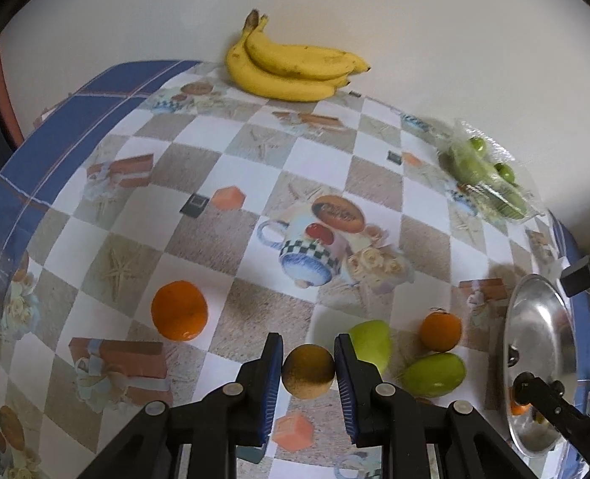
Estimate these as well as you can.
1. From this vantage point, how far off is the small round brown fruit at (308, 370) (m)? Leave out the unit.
0.098
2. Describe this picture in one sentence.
A black two-jawed gripper holds a round brown fruit over a table with a checked, patterned cloth, where other fruit and a metal pan are also laid out.
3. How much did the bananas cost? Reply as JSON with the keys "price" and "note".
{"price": null, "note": "I can't tell the price of the bananas from the photo."}
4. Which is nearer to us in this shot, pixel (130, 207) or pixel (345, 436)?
pixel (345, 436)
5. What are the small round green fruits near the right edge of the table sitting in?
A clear plastic container
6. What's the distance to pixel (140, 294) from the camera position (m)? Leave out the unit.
0.175
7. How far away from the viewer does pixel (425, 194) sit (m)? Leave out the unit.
0.282
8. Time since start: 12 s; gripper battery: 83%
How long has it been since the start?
12 s
